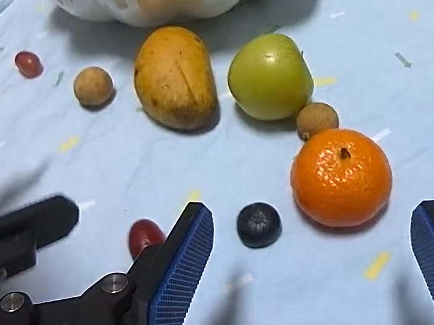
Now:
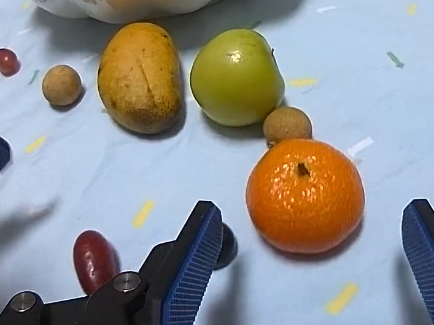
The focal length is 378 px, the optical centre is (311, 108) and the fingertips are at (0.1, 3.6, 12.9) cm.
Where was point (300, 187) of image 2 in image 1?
[343, 168]
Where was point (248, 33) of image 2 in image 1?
[282, 37]
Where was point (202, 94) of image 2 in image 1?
[241, 92]
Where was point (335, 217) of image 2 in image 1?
[373, 193]
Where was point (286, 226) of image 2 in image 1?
[332, 202]
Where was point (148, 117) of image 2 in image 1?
[189, 114]
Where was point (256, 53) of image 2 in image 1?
[291, 55]
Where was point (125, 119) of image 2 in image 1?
[166, 116]
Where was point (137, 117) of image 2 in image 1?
[179, 114]
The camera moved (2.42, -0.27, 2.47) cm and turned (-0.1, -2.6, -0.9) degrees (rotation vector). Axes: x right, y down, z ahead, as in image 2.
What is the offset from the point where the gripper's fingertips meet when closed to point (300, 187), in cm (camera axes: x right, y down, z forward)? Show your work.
In image 1: (343, 168)
Lens distortion: small
Without the rotation = (343, 168) rotated by (0.1, 2.6, 0.9) degrees = (359, 168)
Disparity in x = 359 - 300 = 59 px
Pixels from centre = 359 - 311 = 48 px
Depth = (focal length · move right - pixels from centre · move ahead) / disparity = (378 · 2.42 - 48 · 2.47) / 59 = (914.76 - 118.56) / 59 = 796.2 / 59 = 13.5 cm
Right of the camera = (x - centre x) · depth / focal length = (300 - 311) · 13.5 / 378 = -0.4 cm
Down from the camera = (y - centre y) · depth / focal length = (187 - 108) · 13.5 / 378 = 2.8 cm
Offset = (right, down, depth) - fingertips = (-0.4, 2.8, 13.5) - (0.1, 3.6, 12.9) = (-0.5, -0.8, 0.6) cm
Between the fingers? maybe
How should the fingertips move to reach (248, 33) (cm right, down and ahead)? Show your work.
In image 1: (282, 37)
Lens distortion: small
Without the rotation = (282, 37) rotated by (0.1, 2.6, 0.9) degrees = (300, 36)
Disparity in x = 300 - 248 = 52 px
Pixels from centre = 300 - 311 = -11 px
Depth = (focal length · move right - pixels from centre · move ahead) / disparity = (378 · 2.42 - (-11) · 2.47) / 52 = (914.76 - (-27.17)) / 52 = 941.93 / 52 = 18.1 cm
Right of the camera = (x - centre x) · depth / focal length = (248 - 311) · 18.1 / 378 = -3.0 cm
Down from the camera = (y - centre y) · depth / focal length = (33 - 108) · 18.1 / 378 = -3.6 cm
Offset = (right, down, depth) - fingertips = (-3.0, -3.6, 18.1) - (0.1, 3.6, 12.9) = (-3.1, -7.2, 5.2) cm
Between the fingers? no
